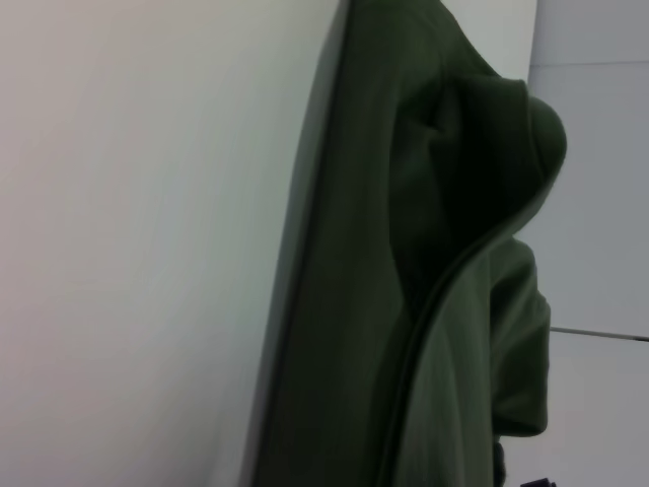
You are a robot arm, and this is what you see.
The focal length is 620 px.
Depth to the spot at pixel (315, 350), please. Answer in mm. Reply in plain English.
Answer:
The camera is separated from the spot at pixel (315, 350) by 184 millimeters.
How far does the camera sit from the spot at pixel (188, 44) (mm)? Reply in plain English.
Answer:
The z-distance from the camera to the spot at pixel (188, 44) is 142 millimeters.
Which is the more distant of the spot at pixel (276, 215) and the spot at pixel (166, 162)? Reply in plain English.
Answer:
Checking the spot at pixel (276, 215) against the spot at pixel (166, 162), the farther from the camera turns out to be the spot at pixel (276, 215).
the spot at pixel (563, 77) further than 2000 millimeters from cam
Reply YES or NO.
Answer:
NO.
